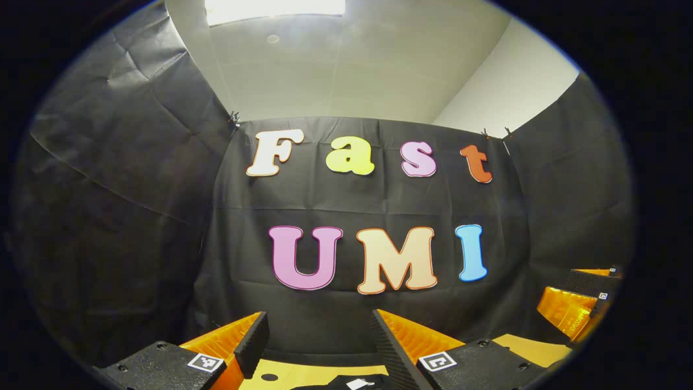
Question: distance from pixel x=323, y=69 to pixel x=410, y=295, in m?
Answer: They're about 2.189 m apart.

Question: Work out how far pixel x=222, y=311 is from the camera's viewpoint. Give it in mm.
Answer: 640 mm, roughly.

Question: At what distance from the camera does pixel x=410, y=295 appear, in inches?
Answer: Depth: 27.0 in.

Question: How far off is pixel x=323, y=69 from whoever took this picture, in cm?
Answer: 172.8 cm.

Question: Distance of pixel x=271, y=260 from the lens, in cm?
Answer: Its depth is about 74.4 cm.

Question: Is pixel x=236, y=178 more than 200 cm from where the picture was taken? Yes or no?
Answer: No.

